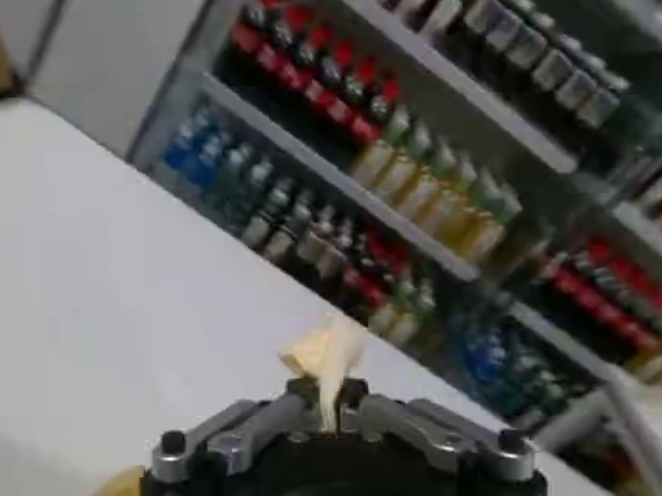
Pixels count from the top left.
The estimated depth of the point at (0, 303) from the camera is 0.32 m.
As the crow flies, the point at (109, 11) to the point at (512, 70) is 1.41 m.
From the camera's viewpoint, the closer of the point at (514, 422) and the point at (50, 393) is the point at (50, 393).
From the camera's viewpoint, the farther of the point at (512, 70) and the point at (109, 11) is the point at (109, 11).
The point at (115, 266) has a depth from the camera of 0.42 m.
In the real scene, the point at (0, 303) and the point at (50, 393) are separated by 0.07 m, point to point.
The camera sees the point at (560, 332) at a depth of 1.40 m.
